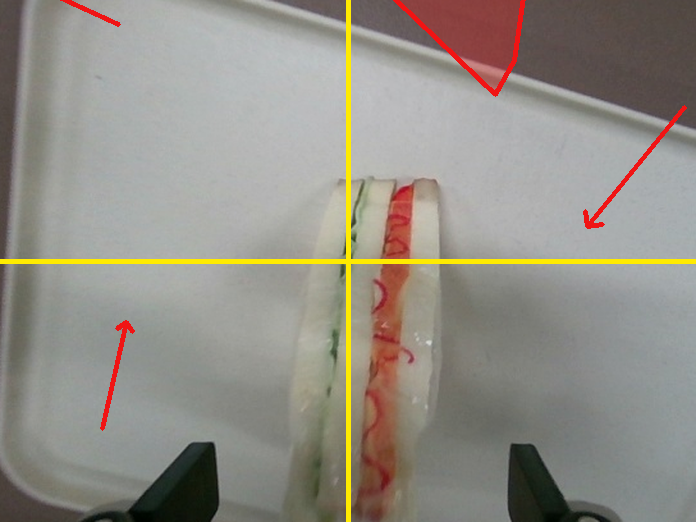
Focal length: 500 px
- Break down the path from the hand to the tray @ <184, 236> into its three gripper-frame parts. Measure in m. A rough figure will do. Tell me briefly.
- Roughly 0.09 metres left, 0.07 metres up and 0.08 metres forward.
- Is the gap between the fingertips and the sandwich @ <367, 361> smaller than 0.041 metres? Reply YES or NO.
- YES
